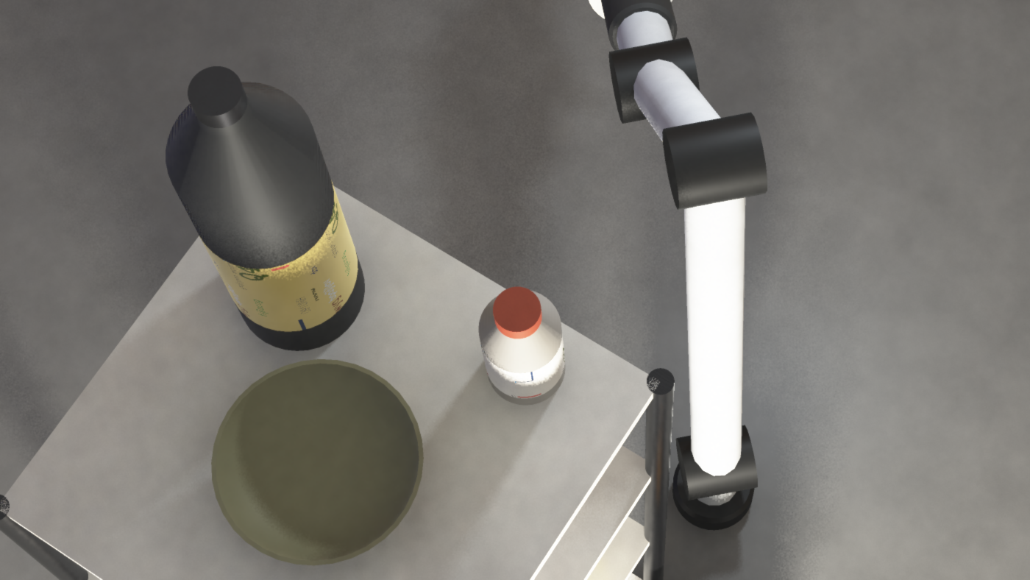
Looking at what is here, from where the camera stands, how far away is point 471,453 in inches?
53.99

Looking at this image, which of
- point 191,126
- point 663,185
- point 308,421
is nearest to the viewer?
point 191,126

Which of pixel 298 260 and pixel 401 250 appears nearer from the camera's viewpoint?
pixel 298 260

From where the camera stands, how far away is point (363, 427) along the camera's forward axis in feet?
4.509

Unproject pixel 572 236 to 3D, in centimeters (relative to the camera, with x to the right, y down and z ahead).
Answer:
(5.8, -5.5, 211.9)

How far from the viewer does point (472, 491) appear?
53.63 inches

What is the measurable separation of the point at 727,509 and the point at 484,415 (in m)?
0.647

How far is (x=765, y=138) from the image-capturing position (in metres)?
2.145

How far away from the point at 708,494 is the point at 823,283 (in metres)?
0.297

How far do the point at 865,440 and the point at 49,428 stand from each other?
31.96 inches

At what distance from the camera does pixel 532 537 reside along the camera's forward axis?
53.12 inches

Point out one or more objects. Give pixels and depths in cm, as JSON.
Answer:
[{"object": "bottle", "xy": [265, 210], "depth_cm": 118.4}]

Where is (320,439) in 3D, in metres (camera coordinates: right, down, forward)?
(-0.129, 0.099, 1.376)

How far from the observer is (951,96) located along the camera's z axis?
7.056ft

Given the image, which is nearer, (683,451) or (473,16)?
(683,451)

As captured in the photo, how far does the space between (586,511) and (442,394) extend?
23.2 centimetres

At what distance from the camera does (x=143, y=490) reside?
1.375 metres

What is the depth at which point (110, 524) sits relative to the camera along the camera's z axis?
53.85 inches
